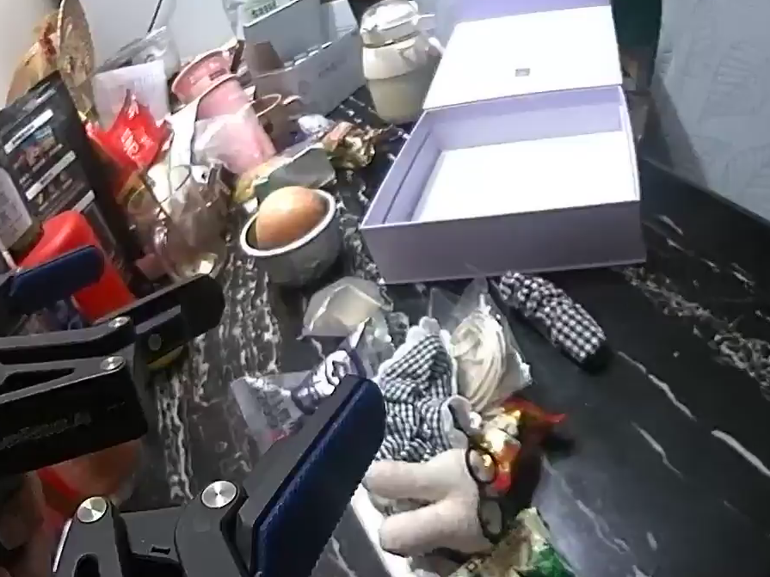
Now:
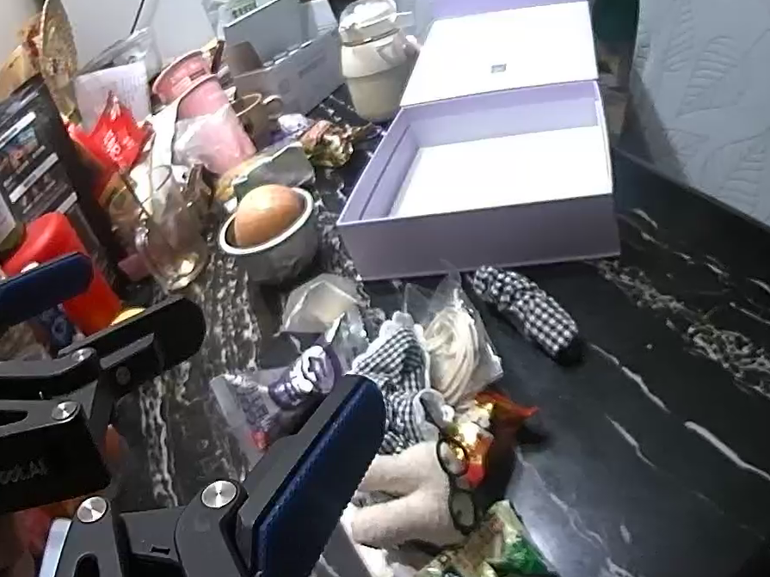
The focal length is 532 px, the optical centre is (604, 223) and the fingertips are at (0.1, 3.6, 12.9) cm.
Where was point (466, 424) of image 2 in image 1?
[493, 431]
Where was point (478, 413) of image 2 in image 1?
[506, 420]
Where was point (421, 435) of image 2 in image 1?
[448, 442]
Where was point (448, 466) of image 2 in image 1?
[477, 474]
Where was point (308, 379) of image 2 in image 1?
[331, 383]
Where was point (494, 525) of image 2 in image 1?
[521, 533]
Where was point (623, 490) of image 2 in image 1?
[649, 498]
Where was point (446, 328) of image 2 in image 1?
[472, 334]
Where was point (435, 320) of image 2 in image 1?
[461, 325]
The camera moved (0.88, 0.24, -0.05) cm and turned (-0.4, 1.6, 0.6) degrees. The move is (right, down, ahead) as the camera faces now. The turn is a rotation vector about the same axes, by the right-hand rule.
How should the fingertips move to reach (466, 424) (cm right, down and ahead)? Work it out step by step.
Same point in image 1: (493, 431)
Lens distortion: too large to triangulate
Depth ≈ 26.7 cm
Right of the camera ≈ -7.5 cm
Down from the camera ≈ 10.9 cm
From the fingertips = (right, down, depth) - fingertips = (-7.5, 10.9, 26.7) - (0.1, 3.6, 12.9) = (-7.6, 7.3, 13.8) cm
Between the fingers? no
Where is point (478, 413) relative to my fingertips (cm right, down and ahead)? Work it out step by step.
Same point in image 1: (506, 420)
Lens distortion: too large to triangulate
Depth ≈ 27.2 cm
Right of the camera ≈ -6.9 cm
Down from the camera ≈ 10.4 cm
From the fingertips = (right, down, depth) - fingertips = (-6.9, 10.4, 27.2) - (0.1, 3.6, 12.9) = (-7.0, 6.8, 14.3) cm
Between the fingers? no
